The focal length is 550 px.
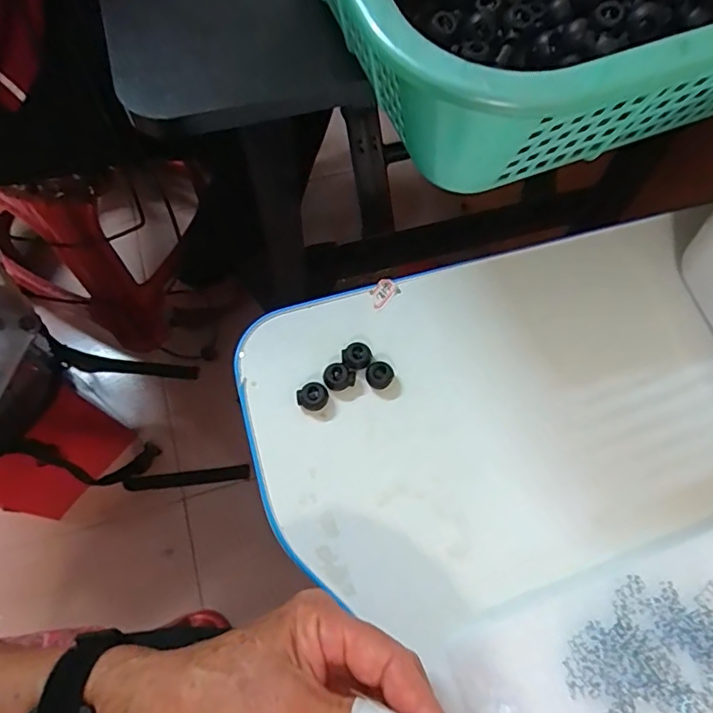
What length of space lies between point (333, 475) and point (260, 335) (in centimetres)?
10.7

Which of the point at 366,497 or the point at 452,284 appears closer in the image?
the point at 366,497

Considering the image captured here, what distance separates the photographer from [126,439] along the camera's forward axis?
0.996 meters

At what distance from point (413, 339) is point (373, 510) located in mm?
115

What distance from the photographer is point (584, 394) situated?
0.363m

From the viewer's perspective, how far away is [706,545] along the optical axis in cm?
31.9

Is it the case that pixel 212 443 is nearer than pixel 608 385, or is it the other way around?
pixel 608 385

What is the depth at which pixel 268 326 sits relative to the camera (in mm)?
375

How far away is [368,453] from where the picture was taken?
1.127ft

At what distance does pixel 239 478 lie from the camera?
97.9 centimetres

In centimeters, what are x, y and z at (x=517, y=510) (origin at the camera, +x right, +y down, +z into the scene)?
(9.7, 9.3, 33.1)

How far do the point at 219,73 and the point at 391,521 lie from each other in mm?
288

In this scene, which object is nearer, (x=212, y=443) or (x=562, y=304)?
(x=562, y=304)

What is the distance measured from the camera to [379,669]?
244 millimetres

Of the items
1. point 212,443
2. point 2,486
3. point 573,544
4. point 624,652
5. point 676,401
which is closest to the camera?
point 624,652

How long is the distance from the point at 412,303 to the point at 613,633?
226 millimetres

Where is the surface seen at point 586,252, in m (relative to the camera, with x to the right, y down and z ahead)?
(0.165, -0.074, 0.396)

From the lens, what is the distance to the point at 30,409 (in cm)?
69.0

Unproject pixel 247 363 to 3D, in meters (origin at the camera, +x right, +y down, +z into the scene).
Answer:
(-0.071, 0.004, 0.360)

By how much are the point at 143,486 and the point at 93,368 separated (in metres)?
0.257

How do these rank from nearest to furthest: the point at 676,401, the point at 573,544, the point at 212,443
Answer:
the point at 573,544
the point at 676,401
the point at 212,443

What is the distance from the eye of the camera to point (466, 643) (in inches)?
11.81
